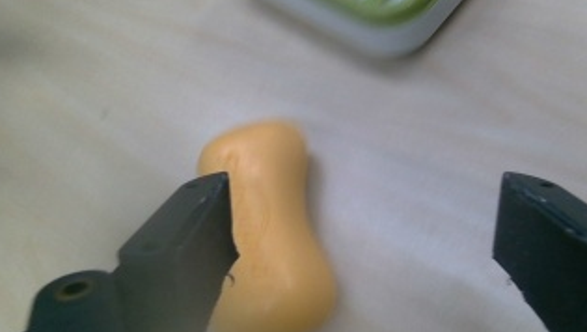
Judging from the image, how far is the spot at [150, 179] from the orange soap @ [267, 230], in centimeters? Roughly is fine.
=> 10 cm.
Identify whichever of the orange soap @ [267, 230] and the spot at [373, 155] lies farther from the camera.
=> The spot at [373, 155].
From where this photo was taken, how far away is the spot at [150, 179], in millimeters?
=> 221 mm.
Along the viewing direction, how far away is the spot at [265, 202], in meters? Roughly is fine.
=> 0.16 m.
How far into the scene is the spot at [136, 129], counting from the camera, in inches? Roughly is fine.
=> 9 in.
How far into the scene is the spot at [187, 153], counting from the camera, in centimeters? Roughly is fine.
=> 22 cm.
